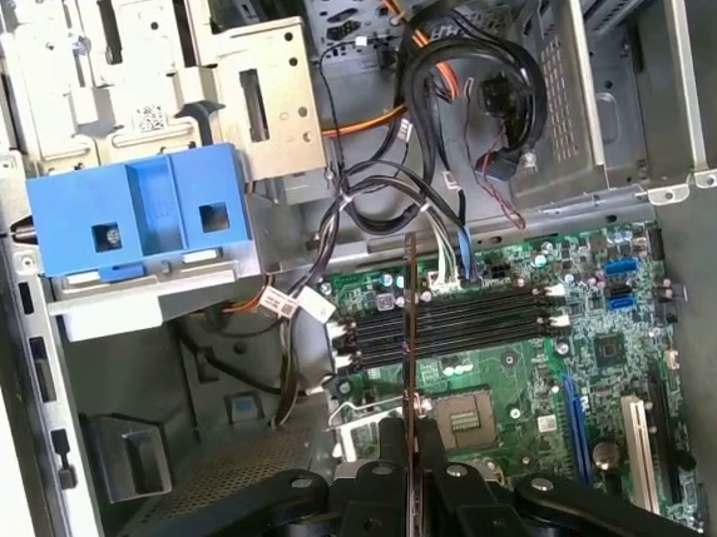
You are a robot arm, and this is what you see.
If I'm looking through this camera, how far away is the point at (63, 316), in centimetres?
about 21 centimetres
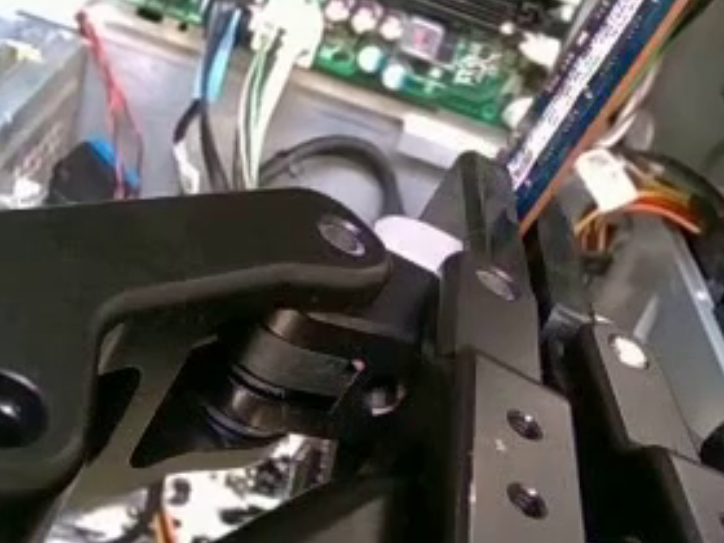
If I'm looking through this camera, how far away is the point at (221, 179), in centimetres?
about 31 centimetres
